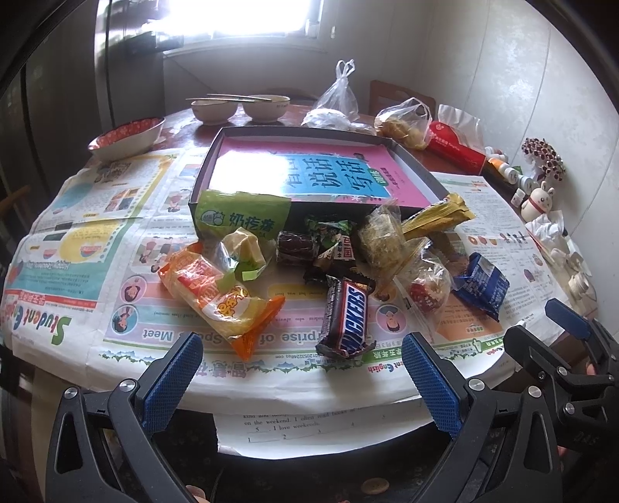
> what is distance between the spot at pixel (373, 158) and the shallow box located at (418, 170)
3.1 inches
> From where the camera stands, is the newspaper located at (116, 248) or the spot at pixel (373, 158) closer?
the newspaper located at (116, 248)
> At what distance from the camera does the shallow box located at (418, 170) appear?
12.7 inches
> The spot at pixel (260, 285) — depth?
7.4 inches
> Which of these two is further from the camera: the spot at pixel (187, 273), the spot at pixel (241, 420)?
the spot at pixel (187, 273)
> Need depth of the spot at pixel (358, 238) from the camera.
8.2 inches
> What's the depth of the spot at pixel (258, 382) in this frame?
5.3 inches
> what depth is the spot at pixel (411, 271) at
7.3 inches
